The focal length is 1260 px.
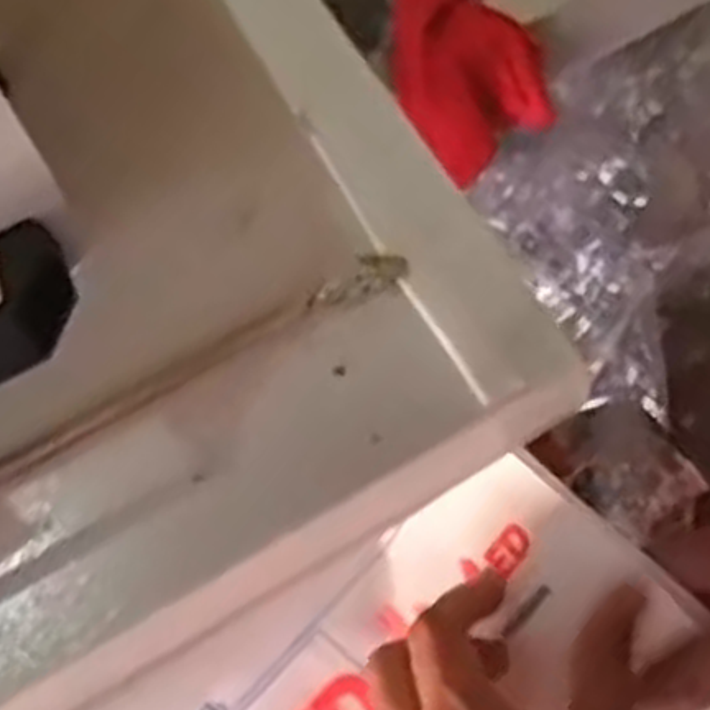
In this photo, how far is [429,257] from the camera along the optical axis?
0.471 m

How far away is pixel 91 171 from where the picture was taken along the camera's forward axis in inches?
20.44

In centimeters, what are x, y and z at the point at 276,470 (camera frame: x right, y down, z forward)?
(-2.7, 4.1, 44.8)

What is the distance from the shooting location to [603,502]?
3.551 ft

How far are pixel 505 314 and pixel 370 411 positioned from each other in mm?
60

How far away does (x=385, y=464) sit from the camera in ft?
1.473

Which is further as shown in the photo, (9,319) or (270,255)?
(270,255)

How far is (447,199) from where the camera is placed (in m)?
0.487

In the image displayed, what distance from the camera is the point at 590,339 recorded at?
1130 mm

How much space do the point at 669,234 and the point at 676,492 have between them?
0.277m

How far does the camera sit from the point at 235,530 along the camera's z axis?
44.8cm

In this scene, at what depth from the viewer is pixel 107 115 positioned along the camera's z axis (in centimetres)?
52.9

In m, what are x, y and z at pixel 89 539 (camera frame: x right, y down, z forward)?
(-0.092, 0.065, 0.447)

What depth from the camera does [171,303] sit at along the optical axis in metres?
0.491

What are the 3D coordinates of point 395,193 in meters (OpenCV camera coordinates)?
(0.016, -0.062, 0.488)

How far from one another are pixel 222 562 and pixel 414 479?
0.074 meters

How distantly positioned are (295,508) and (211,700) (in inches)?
5.19

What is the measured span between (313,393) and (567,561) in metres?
0.123

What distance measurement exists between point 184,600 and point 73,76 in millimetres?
226
